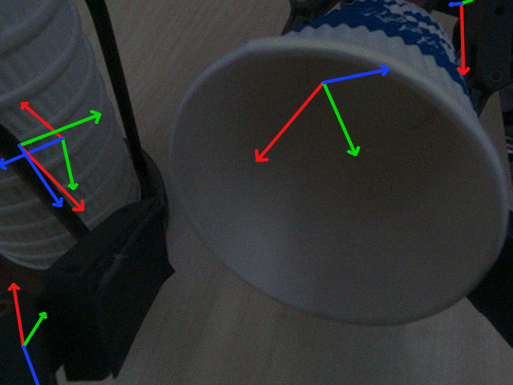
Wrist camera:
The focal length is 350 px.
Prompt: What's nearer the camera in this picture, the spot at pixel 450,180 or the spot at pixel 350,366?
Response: The spot at pixel 450,180.

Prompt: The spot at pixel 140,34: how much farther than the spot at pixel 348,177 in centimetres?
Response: 19.6 centimetres.

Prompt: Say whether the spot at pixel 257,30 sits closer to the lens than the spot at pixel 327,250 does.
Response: No.

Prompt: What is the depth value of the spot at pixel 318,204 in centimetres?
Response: 11.3 centimetres.

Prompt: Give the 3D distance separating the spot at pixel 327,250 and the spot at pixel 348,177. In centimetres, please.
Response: 2.7 centimetres.

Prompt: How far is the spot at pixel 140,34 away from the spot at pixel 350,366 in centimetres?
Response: 30.7 centimetres.

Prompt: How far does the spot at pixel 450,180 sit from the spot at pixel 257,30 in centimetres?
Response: 29.6 centimetres.

